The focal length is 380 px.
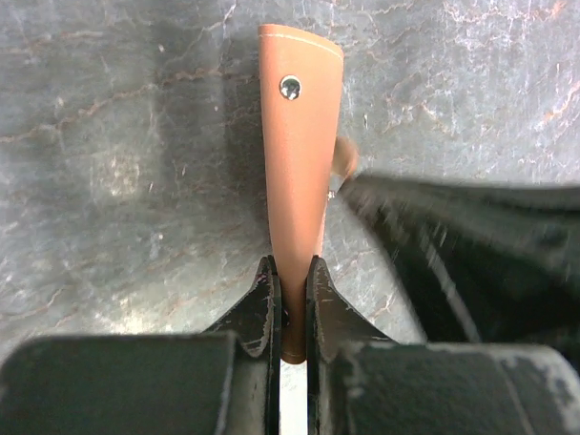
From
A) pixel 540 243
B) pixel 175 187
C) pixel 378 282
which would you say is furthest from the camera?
pixel 378 282

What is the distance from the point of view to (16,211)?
0.393ft

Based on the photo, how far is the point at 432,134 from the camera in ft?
0.836

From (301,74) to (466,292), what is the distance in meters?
0.089

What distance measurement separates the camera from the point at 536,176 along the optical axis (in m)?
0.394

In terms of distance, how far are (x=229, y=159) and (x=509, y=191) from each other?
109 mm

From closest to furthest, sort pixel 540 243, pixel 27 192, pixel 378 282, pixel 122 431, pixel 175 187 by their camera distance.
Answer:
pixel 122 431 → pixel 540 243 → pixel 27 192 → pixel 175 187 → pixel 378 282

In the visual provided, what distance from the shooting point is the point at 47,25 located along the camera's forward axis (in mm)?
116

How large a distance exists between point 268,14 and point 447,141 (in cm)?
16.7

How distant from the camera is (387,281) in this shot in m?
0.255

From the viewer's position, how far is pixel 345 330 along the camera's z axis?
3.14 inches

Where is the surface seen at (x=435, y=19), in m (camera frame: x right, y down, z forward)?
(0.092, -0.125, 0.232)

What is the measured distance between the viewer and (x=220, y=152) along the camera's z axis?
0.160 metres

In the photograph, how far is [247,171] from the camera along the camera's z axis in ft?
0.555

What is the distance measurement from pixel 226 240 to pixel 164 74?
7.2 cm

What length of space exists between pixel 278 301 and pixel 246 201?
77mm

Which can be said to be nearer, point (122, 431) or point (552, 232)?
point (122, 431)

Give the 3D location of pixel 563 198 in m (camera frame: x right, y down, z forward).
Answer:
(0.084, -0.006, 0.112)

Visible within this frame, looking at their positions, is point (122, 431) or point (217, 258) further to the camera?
point (217, 258)

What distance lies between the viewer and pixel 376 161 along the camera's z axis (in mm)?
223

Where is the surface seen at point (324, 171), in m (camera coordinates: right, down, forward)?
(0.011, -0.015, 0.118)

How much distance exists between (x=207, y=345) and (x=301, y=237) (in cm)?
8.5
